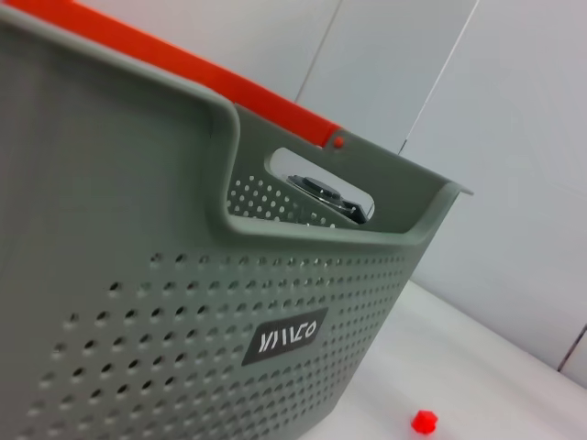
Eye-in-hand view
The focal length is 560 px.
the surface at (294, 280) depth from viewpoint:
0.240 metres.
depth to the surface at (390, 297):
0.367 metres.
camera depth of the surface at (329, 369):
0.334 metres.
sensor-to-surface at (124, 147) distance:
0.141 metres.
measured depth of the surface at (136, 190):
0.152 metres.
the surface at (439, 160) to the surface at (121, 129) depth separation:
0.822 metres.
